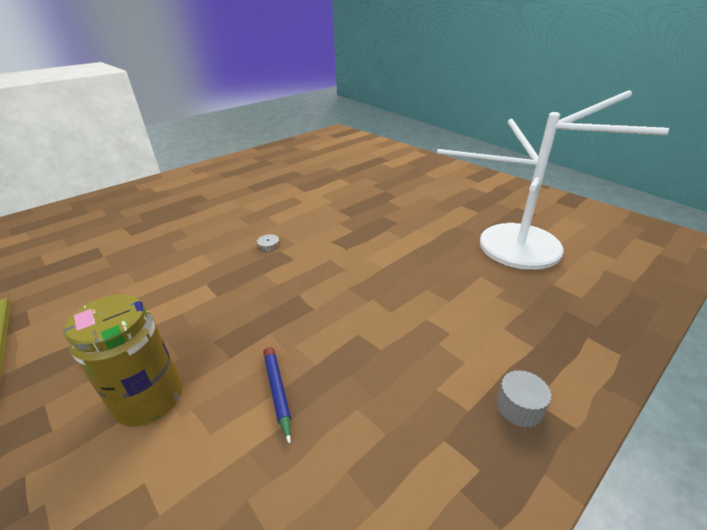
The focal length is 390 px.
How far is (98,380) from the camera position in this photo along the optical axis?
35.6 cm

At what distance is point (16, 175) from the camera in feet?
4.002

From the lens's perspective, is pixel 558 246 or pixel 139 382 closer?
pixel 139 382

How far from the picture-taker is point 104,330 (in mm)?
342

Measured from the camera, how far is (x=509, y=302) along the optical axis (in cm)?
54.8

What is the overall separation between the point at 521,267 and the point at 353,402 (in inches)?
13.92

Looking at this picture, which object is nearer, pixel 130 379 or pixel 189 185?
pixel 130 379

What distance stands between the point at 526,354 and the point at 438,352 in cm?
10.5

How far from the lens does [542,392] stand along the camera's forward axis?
390 millimetres

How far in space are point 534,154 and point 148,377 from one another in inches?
23.21

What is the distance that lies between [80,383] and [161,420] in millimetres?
126

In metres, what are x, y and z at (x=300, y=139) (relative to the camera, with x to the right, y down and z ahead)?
(-0.164, -0.387, 1.183)

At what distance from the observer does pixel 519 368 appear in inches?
17.83

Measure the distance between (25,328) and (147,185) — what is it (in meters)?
0.480

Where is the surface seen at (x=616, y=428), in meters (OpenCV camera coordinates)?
(0.265, 0.165, 0.389)

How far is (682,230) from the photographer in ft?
2.262

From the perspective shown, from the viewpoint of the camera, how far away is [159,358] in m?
0.386

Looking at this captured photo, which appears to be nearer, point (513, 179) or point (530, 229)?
point (530, 229)

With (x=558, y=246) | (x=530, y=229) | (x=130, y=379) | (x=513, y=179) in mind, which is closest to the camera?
(x=130, y=379)

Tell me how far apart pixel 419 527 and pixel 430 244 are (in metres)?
0.446

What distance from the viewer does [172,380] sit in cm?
41.2

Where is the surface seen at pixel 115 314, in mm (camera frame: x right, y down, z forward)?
(-222, 46, 359)

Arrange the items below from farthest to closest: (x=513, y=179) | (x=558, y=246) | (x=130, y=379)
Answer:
(x=513, y=179) > (x=558, y=246) > (x=130, y=379)
